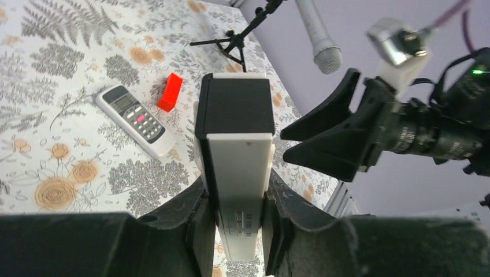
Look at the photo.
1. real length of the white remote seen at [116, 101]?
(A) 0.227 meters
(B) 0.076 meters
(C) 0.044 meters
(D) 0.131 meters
(D) 0.131 meters
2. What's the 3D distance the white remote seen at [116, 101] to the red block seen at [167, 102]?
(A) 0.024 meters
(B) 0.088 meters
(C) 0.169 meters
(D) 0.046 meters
(B) 0.088 meters
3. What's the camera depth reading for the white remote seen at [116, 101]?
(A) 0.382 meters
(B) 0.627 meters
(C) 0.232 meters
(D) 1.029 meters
(A) 0.382 meters
